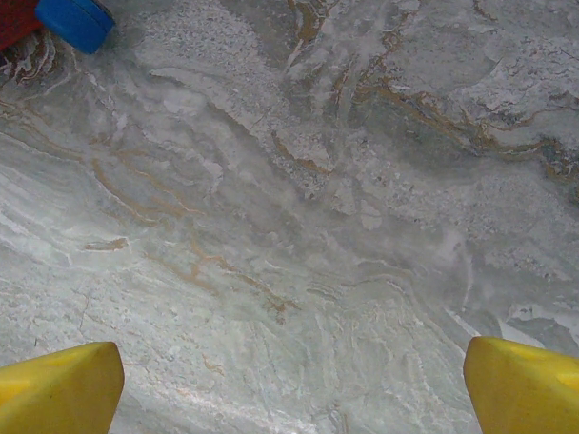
Question: In the image, to point at the blue cap near (73, 15), up or down for the end effector?
Answer: Up

Question: Tell me whether the blue cap near (73, 15) sits left of the fingers. (Y/N)
Answer: Y

Question: The blue cap near (73, 15): how far in front of the fingers, along the direction the hand points? In millimetres, please.
Answer: 146mm

